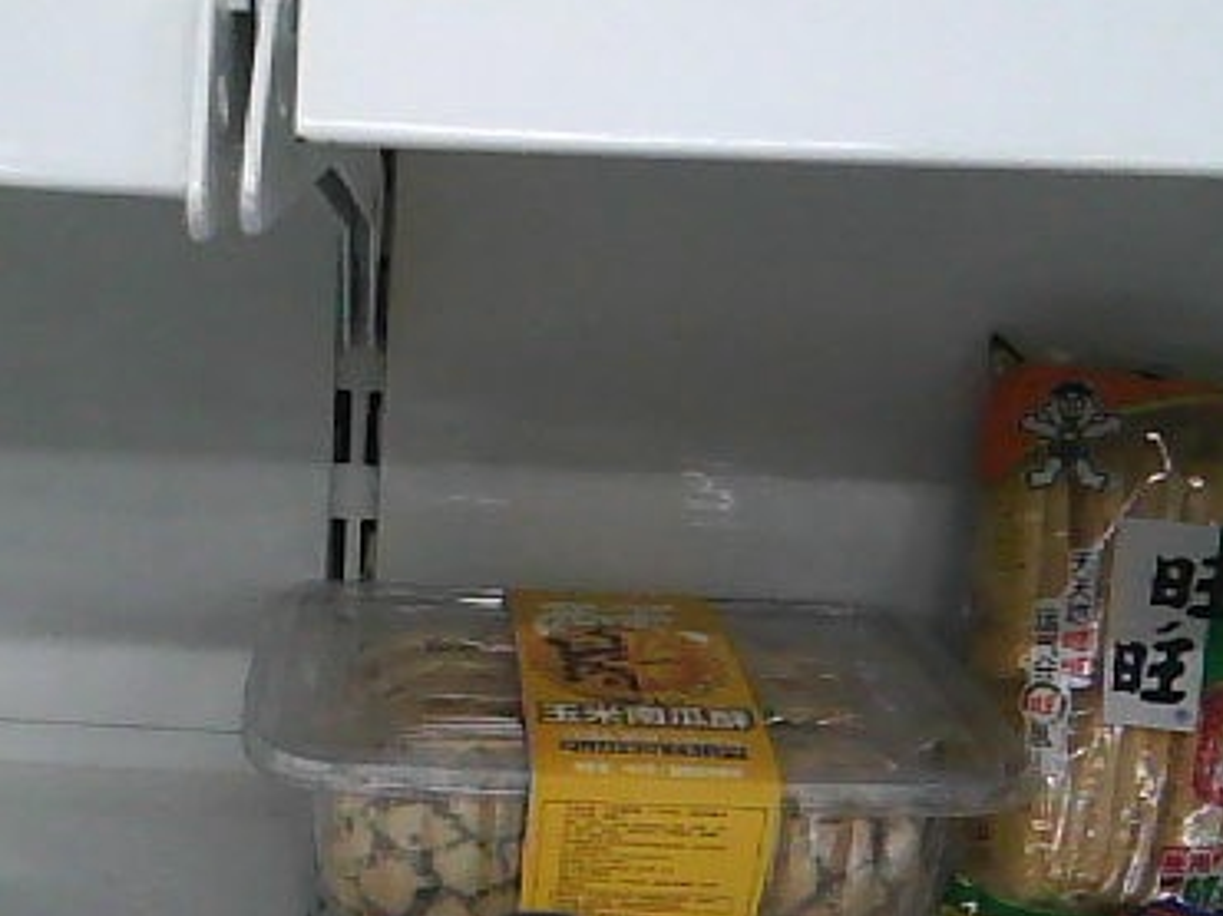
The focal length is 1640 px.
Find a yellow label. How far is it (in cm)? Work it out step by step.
Pixel: (656, 798)
Opposite edges: (529, 799), (779, 788)
Size in pixels = √((779 − 529)² + (799 − 788)²) = 250 px
Actual size ≈ 7.2 cm
Distance = focal length × actual size / size in pixels = 1640 × 7.2 / 250 = 47.2 cm
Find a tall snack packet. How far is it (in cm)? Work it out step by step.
Pixel: (1148, 500)
Opposite edges: (1133, 908), (1181, 381)
Size in pixels = √((1181 − 1133)² + (908 − 381)²) = 529 px
Actual size ≈ 18.0 cm
Distance = focal length × actual size / size in pixels = 1640 × 18.0 / 529 = 55.8 cm
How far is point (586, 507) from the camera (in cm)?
61.2
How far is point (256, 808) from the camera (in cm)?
62.9
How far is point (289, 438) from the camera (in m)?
0.605
